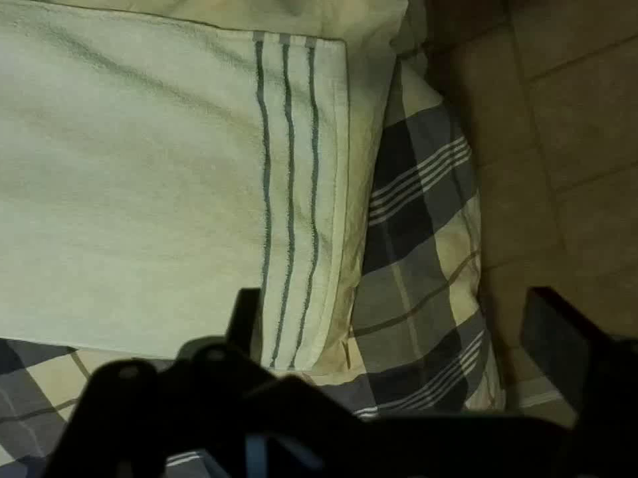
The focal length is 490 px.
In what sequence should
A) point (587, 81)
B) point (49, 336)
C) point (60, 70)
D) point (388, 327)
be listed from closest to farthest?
point (60, 70)
point (49, 336)
point (388, 327)
point (587, 81)

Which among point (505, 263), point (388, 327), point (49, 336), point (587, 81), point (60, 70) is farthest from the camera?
point (505, 263)

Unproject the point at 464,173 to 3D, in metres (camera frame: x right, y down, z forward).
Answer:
(0.181, -0.081, 0.613)

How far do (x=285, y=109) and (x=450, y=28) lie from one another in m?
0.779

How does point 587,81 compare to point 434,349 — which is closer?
point 434,349

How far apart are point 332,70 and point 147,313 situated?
0.333 metres

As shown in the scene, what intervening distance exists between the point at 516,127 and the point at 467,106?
0.128m

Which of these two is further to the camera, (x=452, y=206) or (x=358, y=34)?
(x=452, y=206)

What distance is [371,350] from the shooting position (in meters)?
0.658

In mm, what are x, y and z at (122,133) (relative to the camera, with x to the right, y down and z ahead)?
(-182, -98, 448)

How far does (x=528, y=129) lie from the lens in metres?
1.165

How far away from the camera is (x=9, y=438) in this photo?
787 millimetres

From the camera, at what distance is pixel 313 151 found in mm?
464

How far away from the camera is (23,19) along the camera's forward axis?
420 mm

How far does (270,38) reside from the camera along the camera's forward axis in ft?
1.423

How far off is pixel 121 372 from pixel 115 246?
42.3 centimetres

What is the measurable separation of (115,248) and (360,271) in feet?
0.887

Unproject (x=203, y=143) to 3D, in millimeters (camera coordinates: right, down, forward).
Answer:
(-108, -89, 452)

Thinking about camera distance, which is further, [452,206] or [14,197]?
[452,206]

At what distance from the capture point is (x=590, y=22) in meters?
1.053

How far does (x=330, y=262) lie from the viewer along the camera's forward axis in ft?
1.683

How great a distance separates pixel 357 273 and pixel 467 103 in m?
0.742

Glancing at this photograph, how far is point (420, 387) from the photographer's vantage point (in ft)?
2.302
